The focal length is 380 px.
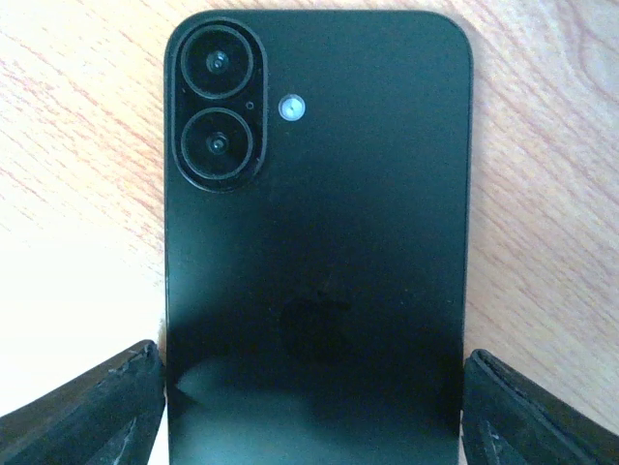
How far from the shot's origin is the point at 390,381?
3.52 inches

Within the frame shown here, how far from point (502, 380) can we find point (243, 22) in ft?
0.309

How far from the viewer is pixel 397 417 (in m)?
0.090

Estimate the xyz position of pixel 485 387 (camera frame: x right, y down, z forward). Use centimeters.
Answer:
(3.8, 3.4, 8.2)

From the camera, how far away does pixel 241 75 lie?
8.6 cm

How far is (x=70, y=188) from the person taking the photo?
0.309 feet

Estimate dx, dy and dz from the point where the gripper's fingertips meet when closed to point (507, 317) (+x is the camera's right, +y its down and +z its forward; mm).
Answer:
(49, -11, 0)

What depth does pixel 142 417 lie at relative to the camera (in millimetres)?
84

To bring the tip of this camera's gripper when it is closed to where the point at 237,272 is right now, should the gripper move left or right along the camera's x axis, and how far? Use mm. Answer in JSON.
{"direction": "left", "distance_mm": 18}

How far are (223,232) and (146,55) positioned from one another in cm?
4.8

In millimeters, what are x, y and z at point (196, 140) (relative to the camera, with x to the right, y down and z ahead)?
(-26, -21, 87)

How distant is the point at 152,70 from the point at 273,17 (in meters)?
0.032

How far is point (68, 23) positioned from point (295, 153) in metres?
0.065

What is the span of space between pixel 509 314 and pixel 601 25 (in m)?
0.074

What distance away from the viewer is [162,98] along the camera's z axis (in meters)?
0.093

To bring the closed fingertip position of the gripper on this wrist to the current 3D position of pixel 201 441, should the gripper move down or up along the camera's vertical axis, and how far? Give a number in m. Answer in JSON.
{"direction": "down", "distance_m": 0.019}

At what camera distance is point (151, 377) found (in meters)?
0.087

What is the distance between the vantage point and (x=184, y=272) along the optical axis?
0.294ft

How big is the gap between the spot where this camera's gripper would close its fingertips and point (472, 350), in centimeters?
4.0

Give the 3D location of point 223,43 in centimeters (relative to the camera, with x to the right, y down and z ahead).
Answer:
(-1.9, -4.2, 8.5)

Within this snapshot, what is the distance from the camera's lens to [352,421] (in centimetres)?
9.0

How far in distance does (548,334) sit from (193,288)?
0.295ft
